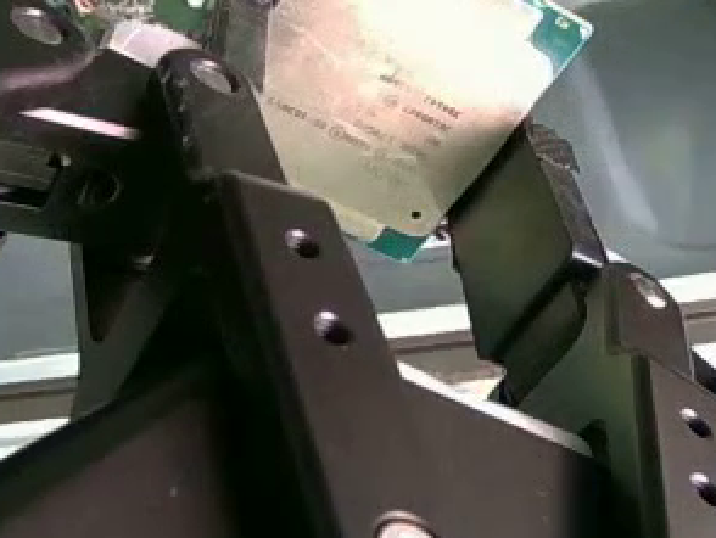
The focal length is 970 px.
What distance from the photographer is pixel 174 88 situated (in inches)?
4.35

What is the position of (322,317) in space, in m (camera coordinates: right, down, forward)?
(-0.003, 0.004, 0.084)

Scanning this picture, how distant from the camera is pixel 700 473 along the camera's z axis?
0.307 feet

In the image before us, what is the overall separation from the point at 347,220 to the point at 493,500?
0.083 m

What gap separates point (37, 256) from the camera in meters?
0.260

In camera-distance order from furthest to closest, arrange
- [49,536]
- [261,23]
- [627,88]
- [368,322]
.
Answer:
[627,88] → [261,23] → [368,322] → [49,536]

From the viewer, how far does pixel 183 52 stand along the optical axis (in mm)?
119

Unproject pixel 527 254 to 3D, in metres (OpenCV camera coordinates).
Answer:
(0.024, -0.002, 0.141)

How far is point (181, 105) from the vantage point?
107 mm

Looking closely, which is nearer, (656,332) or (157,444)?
(157,444)

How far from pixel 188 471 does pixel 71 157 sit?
4.8cm

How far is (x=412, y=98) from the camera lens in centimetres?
14.8

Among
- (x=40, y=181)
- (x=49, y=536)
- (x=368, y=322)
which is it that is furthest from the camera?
(x=40, y=181)

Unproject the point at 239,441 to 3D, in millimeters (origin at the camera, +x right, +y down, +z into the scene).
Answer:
(-9, 13, 77)

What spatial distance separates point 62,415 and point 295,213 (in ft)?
0.475

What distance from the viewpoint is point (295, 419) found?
7.2 centimetres

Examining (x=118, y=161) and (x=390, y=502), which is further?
(x=118, y=161)

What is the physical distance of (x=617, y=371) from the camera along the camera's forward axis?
0.108 meters

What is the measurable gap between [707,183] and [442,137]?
4.28 inches

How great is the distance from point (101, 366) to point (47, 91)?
0.100 feet

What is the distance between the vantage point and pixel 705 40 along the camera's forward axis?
0.917 feet

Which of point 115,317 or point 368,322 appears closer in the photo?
point 368,322

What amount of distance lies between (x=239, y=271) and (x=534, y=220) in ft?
0.223
